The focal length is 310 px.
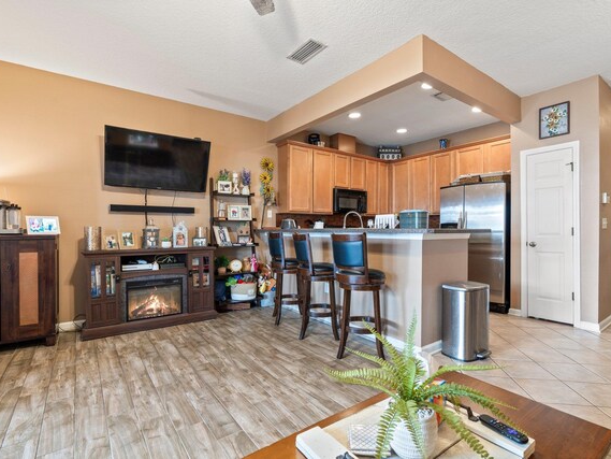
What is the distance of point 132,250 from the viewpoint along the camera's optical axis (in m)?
3.55

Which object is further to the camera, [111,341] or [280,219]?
[280,219]

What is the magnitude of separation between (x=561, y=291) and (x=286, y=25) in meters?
4.10

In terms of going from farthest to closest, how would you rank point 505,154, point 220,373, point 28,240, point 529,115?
point 505,154, point 529,115, point 28,240, point 220,373

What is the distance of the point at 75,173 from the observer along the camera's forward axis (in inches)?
145

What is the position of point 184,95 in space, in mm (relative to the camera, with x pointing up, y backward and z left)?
(1738, -4086, 1566)

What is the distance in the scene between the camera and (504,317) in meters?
3.91

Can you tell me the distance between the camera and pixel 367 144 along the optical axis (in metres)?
6.44

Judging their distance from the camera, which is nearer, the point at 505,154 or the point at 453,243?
the point at 453,243

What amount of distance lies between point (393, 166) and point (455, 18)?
3.92 metres

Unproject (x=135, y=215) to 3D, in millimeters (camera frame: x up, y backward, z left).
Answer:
(177, -4010, 2144)

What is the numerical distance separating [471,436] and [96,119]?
4.56 meters

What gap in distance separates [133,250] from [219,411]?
2.30 m

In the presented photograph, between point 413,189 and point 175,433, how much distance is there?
5382mm

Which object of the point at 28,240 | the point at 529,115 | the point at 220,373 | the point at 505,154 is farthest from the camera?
the point at 505,154

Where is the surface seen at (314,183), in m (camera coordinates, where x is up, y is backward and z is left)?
(0.77, -5.25, -0.15)

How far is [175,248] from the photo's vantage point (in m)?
3.77

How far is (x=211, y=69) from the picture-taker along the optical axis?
343 cm

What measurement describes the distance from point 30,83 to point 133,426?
3.72m

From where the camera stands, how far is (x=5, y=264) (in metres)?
2.89

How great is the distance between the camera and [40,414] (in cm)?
194

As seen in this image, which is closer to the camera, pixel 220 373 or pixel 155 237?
pixel 220 373

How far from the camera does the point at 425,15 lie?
8.10 ft
